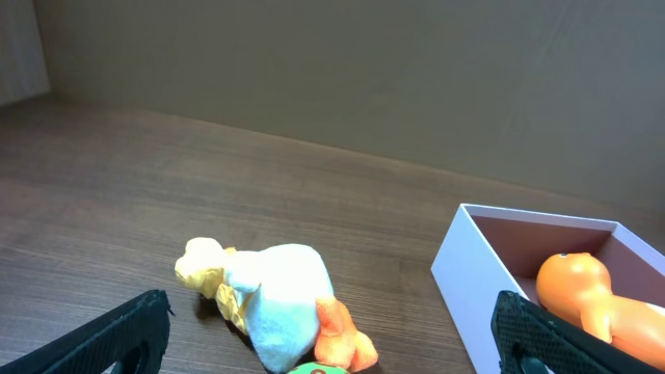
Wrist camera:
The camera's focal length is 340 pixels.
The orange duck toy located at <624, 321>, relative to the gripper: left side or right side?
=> right
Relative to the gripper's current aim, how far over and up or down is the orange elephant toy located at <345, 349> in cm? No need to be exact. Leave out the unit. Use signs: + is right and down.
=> [+1, +14]
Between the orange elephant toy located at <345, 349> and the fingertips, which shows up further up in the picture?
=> the fingertips
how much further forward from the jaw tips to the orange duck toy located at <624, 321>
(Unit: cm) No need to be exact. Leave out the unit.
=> 13
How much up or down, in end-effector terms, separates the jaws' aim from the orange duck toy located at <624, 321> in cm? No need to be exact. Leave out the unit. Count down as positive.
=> +15
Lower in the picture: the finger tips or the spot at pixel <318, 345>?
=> the spot at pixel <318, 345>
